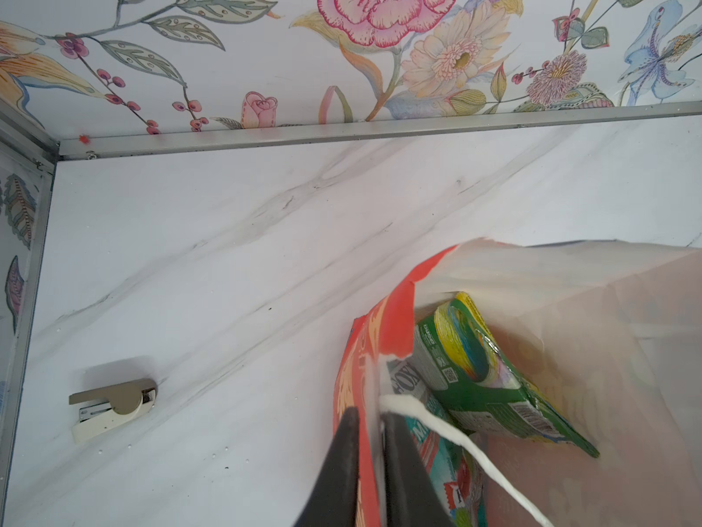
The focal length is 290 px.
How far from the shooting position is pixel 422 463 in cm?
7.1

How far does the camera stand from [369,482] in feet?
0.25

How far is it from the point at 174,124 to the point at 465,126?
16.03 inches

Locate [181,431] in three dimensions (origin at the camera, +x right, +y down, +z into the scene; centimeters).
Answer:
(-16.5, 15.5, 30.8)

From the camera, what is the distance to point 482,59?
376 mm

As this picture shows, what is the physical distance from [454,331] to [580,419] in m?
0.10

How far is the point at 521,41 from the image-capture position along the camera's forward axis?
1.189 ft

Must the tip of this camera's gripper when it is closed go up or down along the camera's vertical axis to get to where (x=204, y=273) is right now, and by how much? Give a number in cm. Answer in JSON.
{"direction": "up", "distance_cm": 3.8}

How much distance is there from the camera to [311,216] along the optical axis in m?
0.38

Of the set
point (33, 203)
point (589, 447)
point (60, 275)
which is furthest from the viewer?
point (33, 203)

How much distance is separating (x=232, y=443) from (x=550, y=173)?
20.38 inches

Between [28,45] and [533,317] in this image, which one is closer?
[533,317]

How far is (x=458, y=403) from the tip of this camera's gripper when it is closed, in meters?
0.19

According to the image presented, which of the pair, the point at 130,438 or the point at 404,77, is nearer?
the point at 130,438

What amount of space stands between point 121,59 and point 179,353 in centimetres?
29.6

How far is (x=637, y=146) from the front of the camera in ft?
1.44

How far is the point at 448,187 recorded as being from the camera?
39.8 centimetres

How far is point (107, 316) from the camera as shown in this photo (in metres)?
0.34

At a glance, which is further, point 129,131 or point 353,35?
point 129,131

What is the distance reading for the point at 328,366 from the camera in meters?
0.33

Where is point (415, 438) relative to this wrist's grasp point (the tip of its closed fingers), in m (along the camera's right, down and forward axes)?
(0.044, 0.078, 0.133)

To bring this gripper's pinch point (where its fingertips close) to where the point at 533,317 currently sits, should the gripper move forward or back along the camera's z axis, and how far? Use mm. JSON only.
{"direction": "forward", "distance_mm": 113}

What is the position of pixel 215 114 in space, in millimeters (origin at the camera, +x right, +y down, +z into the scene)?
(-175, -182, 398)

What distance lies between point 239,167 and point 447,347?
12.82 inches

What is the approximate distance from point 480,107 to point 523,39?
97mm

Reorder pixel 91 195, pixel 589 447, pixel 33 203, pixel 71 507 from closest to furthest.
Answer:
pixel 589 447 < pixel 71 507 < pixel 91 195 < pixel 33 203

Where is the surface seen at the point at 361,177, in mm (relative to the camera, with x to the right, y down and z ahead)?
(15, -109, 396)
